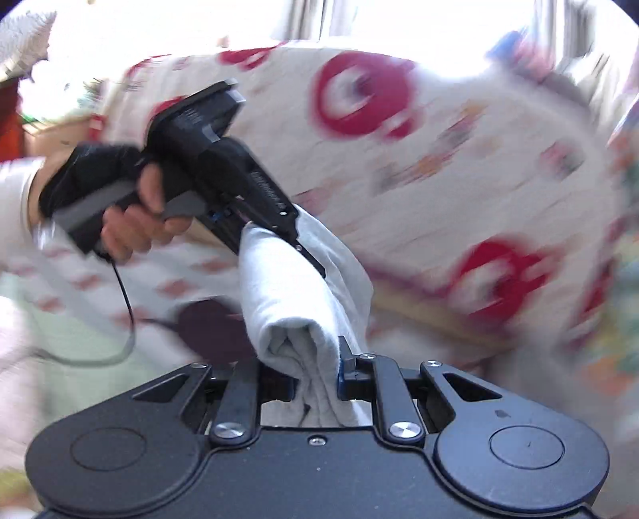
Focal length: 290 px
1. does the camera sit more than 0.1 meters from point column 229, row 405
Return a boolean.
False
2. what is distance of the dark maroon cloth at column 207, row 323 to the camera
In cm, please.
About 54.9 centimeters.
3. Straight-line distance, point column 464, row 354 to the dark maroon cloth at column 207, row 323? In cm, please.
About 54.4 centimeters.
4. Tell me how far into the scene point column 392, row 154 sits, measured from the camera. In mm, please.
About 501 millimeters.
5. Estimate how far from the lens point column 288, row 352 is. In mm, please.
About 92 millimeters.
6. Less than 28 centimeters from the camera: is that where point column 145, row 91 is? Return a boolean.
False
